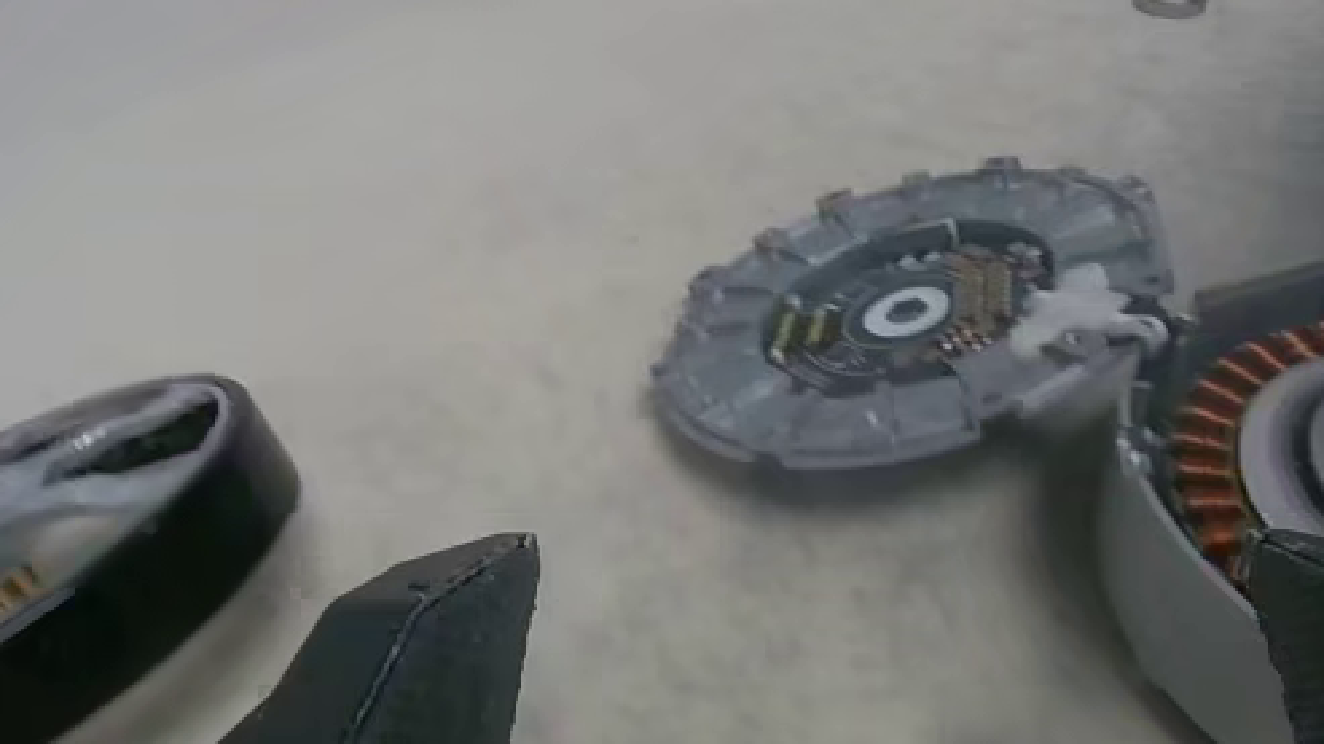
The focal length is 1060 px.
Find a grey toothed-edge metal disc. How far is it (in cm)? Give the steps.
Pixel: (847, 347)
Edge pixels: (653, 378), (1166, 258)
Apparent span = √((1166 − 653)² + (378 − 258)²) = 527 px
Physical span ≈ 9.1 cm
Depth = focal length × physical span / apparent span = 1060 × 9.1 / 527 = 18.3 cm
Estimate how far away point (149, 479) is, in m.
0.14
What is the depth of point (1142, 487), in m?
0.14
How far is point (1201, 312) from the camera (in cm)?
15.8
